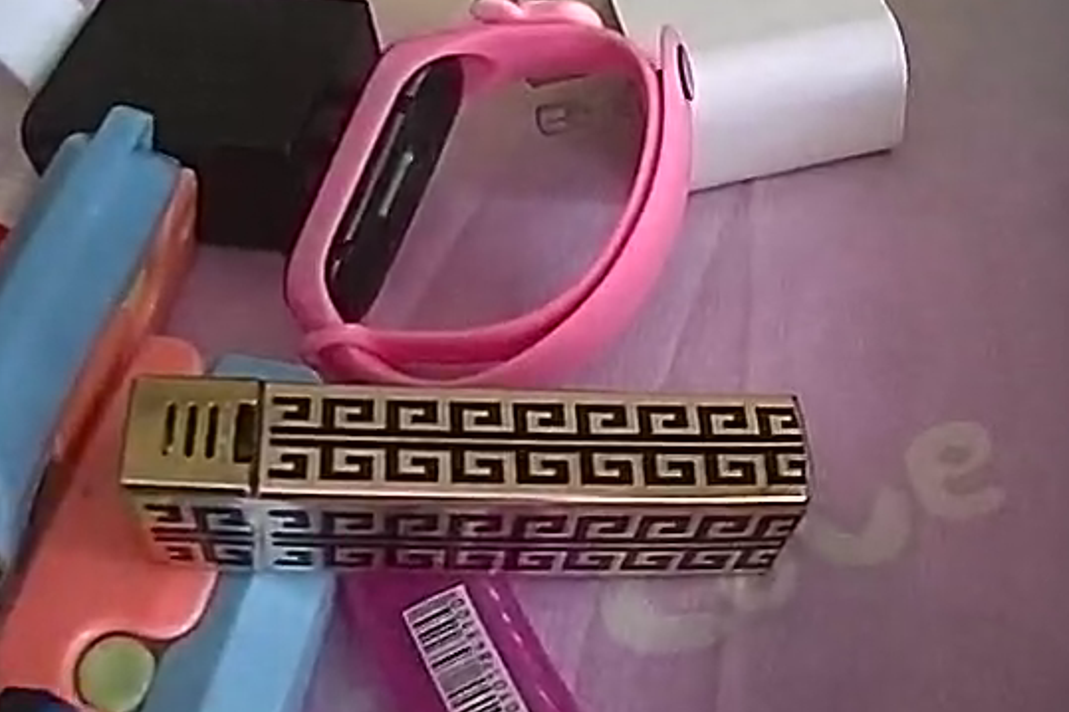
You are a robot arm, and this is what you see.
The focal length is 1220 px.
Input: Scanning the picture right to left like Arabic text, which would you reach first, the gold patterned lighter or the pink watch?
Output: The pink watch.
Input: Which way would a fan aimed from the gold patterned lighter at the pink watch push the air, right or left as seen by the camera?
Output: Right.
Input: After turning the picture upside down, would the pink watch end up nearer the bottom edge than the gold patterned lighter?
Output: Yes.
